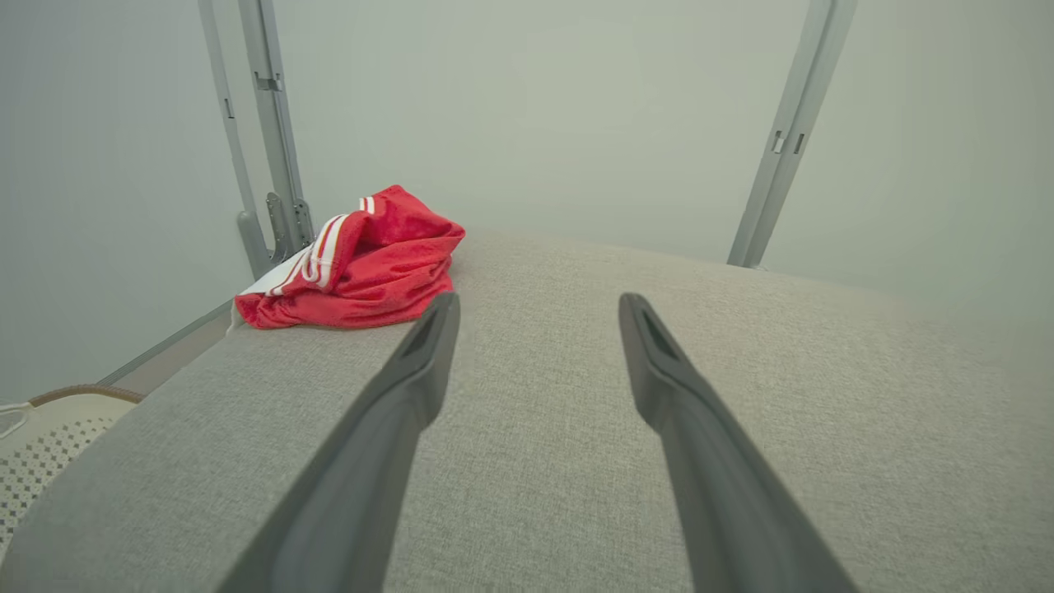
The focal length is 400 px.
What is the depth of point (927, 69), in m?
0.607
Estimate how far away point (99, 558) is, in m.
0.189
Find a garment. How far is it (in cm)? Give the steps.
Position in the image: (362, 268)
Edge pixels: (319, 233), (393, 323)
Span in the image = √((393 − 319)² + (323 − 233)²) = 117 px
Physical span ≈ 9.7 cm
Distance from the camera = focal length × physical span ÷ span in the image = 400 × 9.7 ÷ 117 = 33.2 cm
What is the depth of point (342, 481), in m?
0.058
